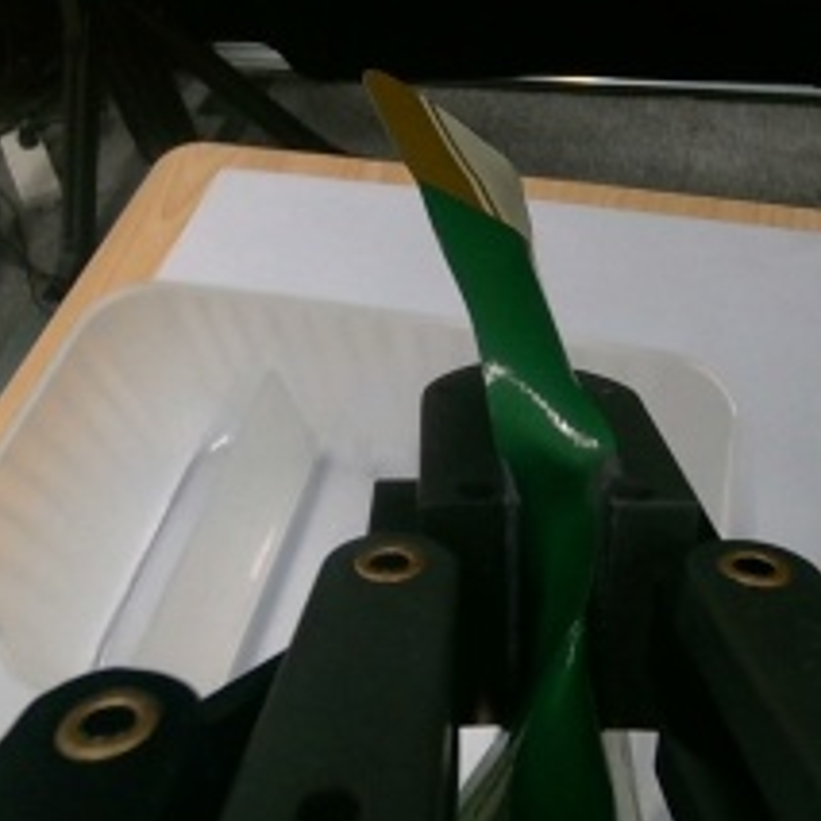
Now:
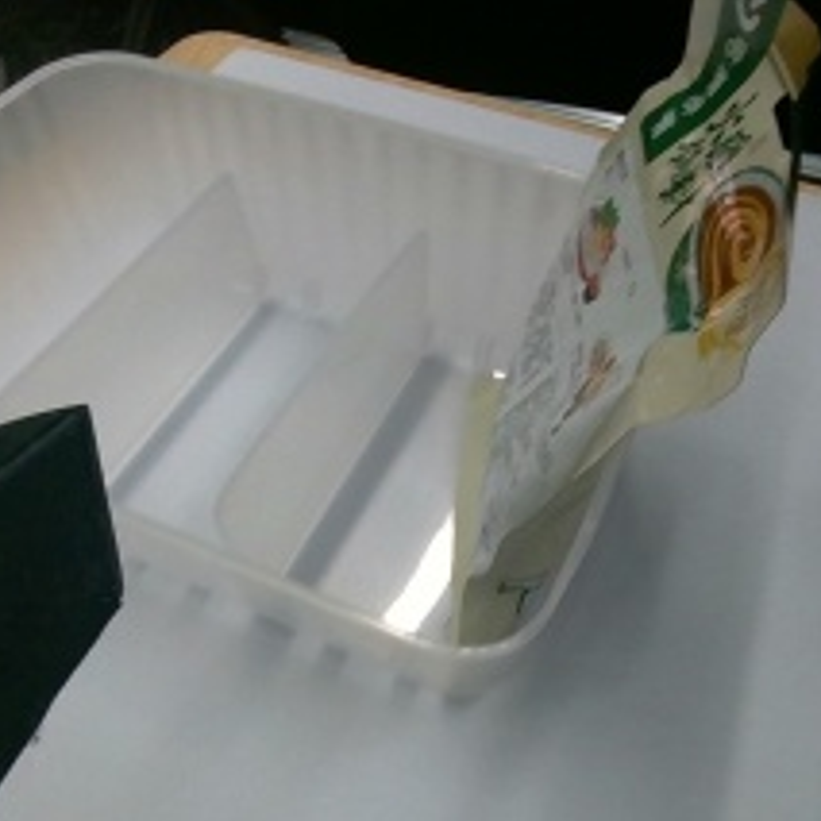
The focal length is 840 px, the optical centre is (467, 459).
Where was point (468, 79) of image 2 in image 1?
[410, 58]
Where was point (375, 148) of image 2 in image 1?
[410, 335]
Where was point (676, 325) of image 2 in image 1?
hidden
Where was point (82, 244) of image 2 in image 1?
[145, 448]
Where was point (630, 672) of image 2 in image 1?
hidden
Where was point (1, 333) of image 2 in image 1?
[96, 555]
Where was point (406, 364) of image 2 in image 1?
hidden
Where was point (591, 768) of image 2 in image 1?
out of view
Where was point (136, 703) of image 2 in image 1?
out of view
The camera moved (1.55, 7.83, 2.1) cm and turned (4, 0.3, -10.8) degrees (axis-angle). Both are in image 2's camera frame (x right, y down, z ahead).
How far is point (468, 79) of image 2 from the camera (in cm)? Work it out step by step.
Same point in image 1: (410, 58)
Lens distortion: small
With the camera's turn undone = (410, 58) rotated by (-4, -0.3, 10.8) degrees = (476, 124)
Disparity in y = 124 - 79 = 45 px
Pixels from centre = 124 - 459 = -335 px
Depth = (focal length * move down - pixels from centre * move ahead) / disparity = (840 * 7.83 - (-335) * 2.1) / 45 = (6577.2 - (-703.5)) / 45 = 7280.7 / 45 = 161.8 cm
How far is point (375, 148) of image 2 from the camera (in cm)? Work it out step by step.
Same point in image 1: (410, 335)
Lens distortion: small
With the camera's turn undone = (410, 335) rotated by (-4, -0.3, 10.8) degrees = (425, 385)
Disparity in y = 385 - 148 = 237 px
Pixels from centre = 385 - 459 = -74 px
Depth = (focal length * move down - pixels from centre * move ahead) / disparity = (840 * 7.83 - (-74) * 2.1) / 237 = (6577.2 - (-155.4)) / 237 = 6732.6 / 237 = 28.4 cm
